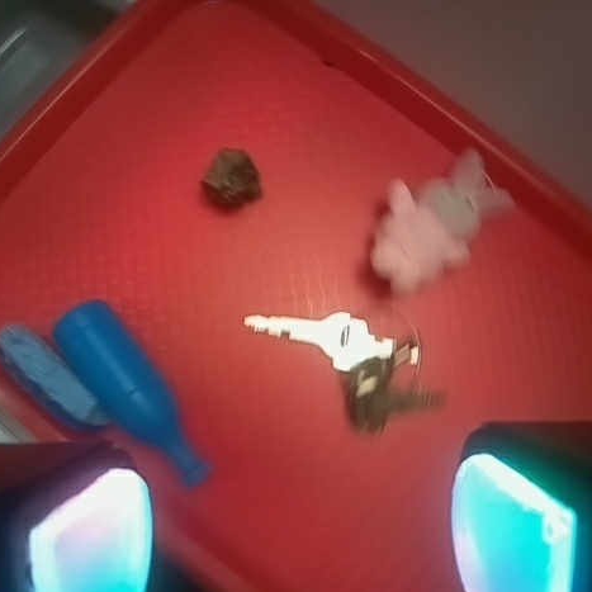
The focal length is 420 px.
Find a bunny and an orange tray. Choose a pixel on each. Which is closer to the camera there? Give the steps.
Bunny: pixel (420, 240), depth ≈ 23.1 cm
Orange tray: pixel (555, 326), depth ≈ 25.9 cm
Comparison: 23.1 < 25.9
Closer to the camera: bunny
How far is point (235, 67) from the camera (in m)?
0.27
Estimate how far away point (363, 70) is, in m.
0.27
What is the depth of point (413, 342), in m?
0.25
